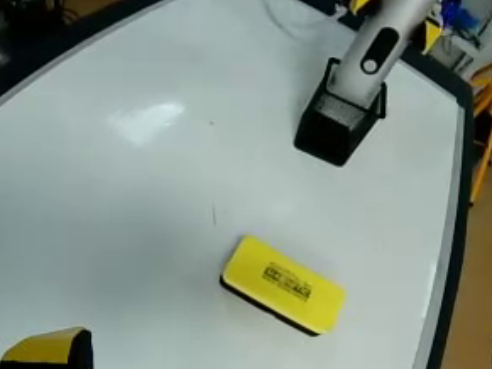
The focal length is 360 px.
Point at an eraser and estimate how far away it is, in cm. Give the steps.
Position in the image: (281, 285)
Edges: (231, 256), (338, 318)
Apparent span = sqrt((338 - 231)**2 + (318 - 256)**2) = 124 px
Physical span ~ 11.1 cm
Depth = focal length * physical span / apparent span = 360 * 11.1 / 124 = 32.2 cm
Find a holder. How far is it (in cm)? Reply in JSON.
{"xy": [338, 124], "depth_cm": 40.3}
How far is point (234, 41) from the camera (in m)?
0.532
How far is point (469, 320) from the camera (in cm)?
134.1
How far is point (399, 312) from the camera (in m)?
0.358
